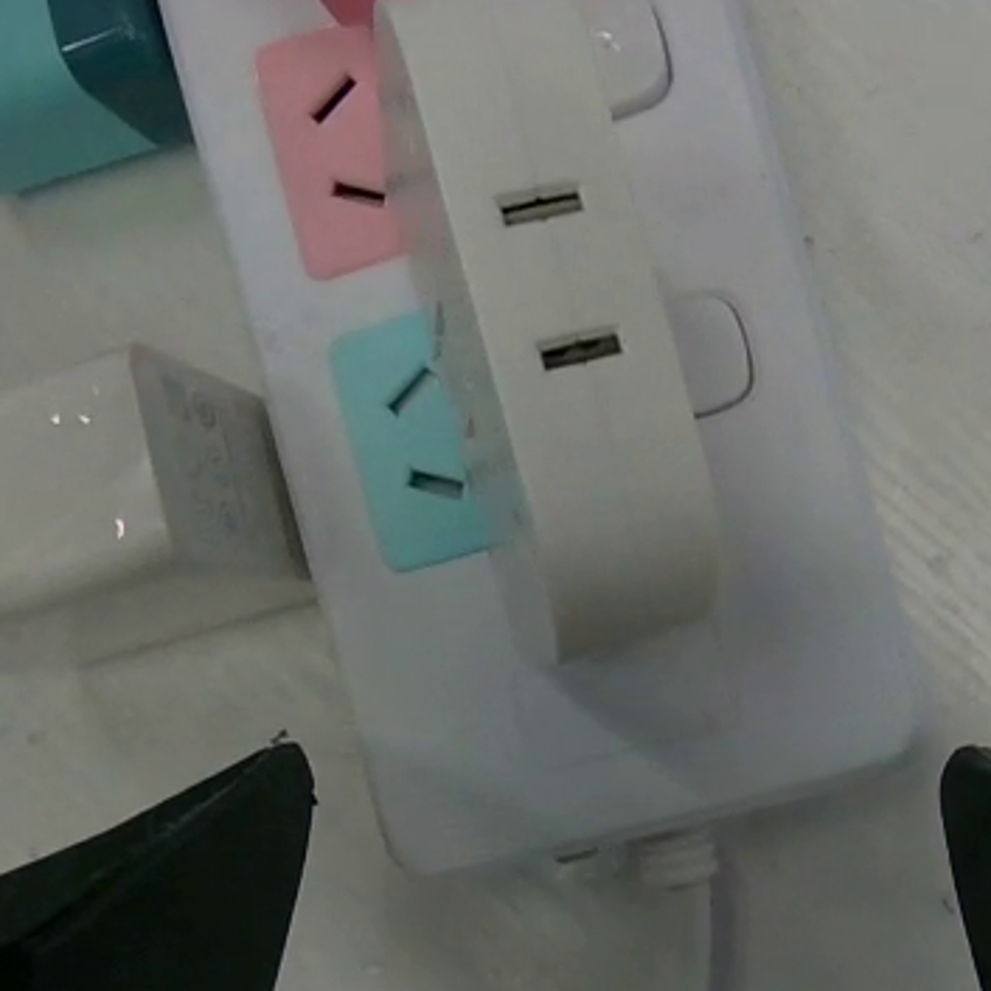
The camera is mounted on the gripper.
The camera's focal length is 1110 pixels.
Q: left or right for the white power strip at [503, 759]
A: The side of the gripper that the white power strip at [503, 759] is on is the left.
Q: Left or right of the claw is the socket at [321, 77]?
A: Relative to the end effector, the socket at [321, 77] falls on the left.
Q: The white adapter at [85, 515], relative to the gripper: left side or right side?
A: Relative to the end effector, the white adapter at [85, 515] falls on the left.
